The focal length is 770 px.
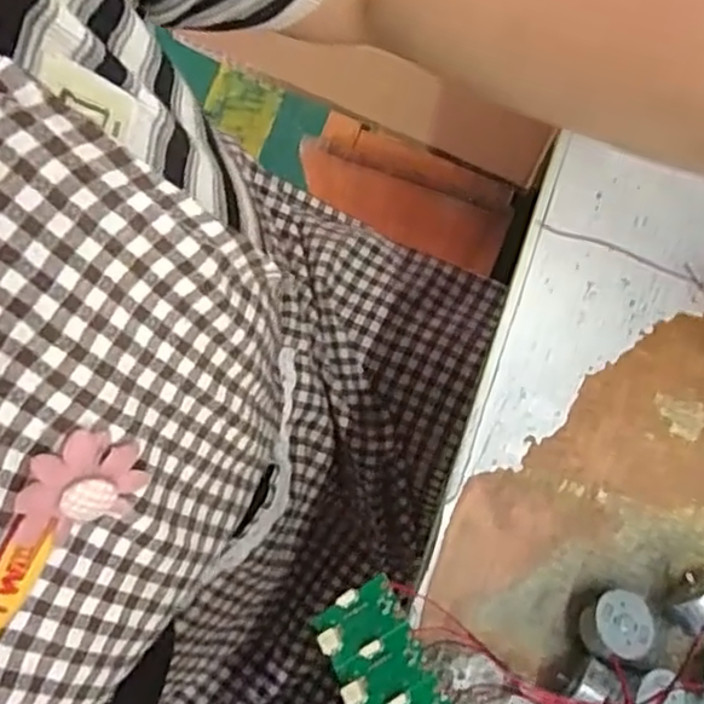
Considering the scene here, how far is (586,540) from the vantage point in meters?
0.277

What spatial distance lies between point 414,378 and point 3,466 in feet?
0.827

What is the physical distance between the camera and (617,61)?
0.221 meters

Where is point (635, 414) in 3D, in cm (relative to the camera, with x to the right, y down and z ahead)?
(11.0, 2.4, 28.5)

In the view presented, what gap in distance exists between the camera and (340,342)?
0.439m

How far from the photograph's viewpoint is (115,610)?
0.848ft

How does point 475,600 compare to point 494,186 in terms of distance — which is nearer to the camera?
point 475,600

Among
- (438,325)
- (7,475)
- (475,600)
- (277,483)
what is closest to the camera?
(7,475)

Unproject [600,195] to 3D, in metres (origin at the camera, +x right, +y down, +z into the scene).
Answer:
(0.102, -0.064, 0.303)

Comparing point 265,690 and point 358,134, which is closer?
point 265,690

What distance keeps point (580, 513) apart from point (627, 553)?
0.023 metres

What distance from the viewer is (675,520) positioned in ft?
0.904

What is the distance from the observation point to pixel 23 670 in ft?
0.780

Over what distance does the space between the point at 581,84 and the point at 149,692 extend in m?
0.338

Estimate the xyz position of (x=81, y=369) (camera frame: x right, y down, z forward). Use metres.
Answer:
(-0.073, 0.005, 0.220)

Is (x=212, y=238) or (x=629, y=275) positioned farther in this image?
(x=629, y=275)

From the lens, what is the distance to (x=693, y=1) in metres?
0.198

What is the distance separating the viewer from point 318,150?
2.368ft

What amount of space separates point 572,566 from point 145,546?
15.0cm

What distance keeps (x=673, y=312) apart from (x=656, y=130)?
97 mm

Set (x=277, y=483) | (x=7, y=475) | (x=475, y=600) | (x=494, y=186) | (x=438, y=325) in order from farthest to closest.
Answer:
1. (x=494, y=186)
2. (x=438, y=325)
3. (x=277, y=483)
4. (x=475, y=600)
5. (x=7, y=475)

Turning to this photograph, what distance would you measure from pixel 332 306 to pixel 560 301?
0.582ft

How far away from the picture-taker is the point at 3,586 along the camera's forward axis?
0.223m
